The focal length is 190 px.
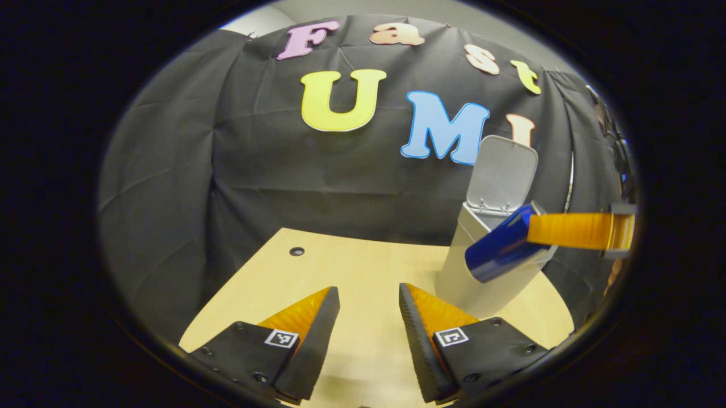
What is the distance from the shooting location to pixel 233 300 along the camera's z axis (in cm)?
38.5

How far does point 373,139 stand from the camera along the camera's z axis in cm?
66.5

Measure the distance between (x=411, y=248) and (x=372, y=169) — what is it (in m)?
0.414

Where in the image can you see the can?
[502,243]

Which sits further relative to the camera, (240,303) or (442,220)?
(442,220)

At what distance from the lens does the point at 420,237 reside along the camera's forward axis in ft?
2.705

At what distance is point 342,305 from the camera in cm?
46.1

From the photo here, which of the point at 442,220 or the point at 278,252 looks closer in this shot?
the point at 278,252

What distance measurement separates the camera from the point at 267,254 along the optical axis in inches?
25.05

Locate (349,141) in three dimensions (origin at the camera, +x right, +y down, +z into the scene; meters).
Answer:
(-0.058, -0.307, 0.670)

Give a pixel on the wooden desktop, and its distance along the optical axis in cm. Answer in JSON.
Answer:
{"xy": [340, 272], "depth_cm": 59.5}

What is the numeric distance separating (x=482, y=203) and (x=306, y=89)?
0.794 metres

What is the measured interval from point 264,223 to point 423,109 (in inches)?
37.20

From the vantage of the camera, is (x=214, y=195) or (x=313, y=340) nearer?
(x=313, y=340)

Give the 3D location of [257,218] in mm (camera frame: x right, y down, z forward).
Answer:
(-544, 51, 809)

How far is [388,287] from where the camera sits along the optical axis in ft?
1.771

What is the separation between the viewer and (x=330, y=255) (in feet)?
2.232

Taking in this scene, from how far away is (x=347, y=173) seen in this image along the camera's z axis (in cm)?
71.9

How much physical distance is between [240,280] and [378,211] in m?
0.633
